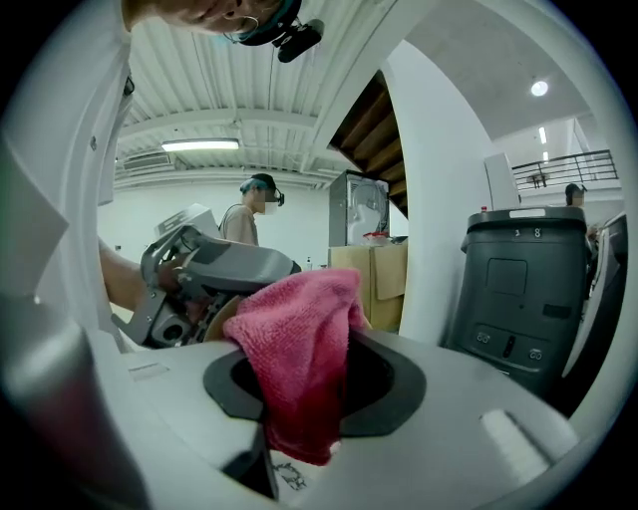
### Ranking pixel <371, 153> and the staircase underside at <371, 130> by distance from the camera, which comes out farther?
pixel <371, 153>

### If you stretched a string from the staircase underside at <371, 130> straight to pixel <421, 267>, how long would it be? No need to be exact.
6 feet

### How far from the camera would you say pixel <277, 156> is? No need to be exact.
8 feet

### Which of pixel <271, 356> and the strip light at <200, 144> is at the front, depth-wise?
pixel <271, 356>

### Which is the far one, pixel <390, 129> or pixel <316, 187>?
pixel <316, 187>

